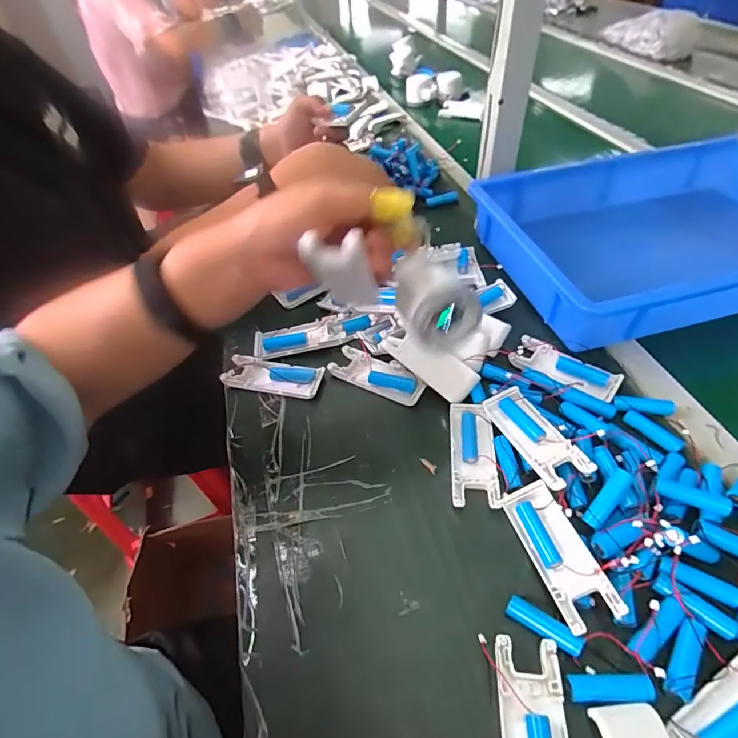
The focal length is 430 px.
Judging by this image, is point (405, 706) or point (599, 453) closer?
point (405, 706)

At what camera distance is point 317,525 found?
0.361 metres

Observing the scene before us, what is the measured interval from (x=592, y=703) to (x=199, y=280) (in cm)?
37.2

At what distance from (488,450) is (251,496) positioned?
0.707ft

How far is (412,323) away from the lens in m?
0.341

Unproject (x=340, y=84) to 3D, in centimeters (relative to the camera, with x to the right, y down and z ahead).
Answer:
(-7.0, -70.5, 108.2)

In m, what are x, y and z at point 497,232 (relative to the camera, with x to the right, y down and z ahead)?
(0.166, -0.176, 0.559)

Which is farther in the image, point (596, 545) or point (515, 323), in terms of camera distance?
point (515, 323)

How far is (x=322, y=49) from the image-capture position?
3.700ft

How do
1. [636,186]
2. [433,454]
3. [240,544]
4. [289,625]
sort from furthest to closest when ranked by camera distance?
1. [636,186]
2. [433,454]
3. [240,544]
4. [289,625]

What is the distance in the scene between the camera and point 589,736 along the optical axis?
25.8cm

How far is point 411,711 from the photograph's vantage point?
0.899 ft

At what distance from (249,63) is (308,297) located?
41.33 inches

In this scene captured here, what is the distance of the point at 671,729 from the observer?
25.5 centimetres

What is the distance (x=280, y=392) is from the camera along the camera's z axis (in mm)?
454

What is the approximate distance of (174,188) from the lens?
0.764 meters

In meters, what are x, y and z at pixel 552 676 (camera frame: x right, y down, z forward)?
(0.119, 0.199, 0.275)

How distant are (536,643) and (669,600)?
0.329ft

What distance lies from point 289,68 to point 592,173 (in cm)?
86.1

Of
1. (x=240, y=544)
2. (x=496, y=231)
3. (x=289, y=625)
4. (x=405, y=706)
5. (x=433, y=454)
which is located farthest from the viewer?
(x=496, y=231)

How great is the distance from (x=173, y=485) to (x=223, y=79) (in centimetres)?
113.7

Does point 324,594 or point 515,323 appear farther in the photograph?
point 515,323

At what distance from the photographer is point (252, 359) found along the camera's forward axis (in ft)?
1.581
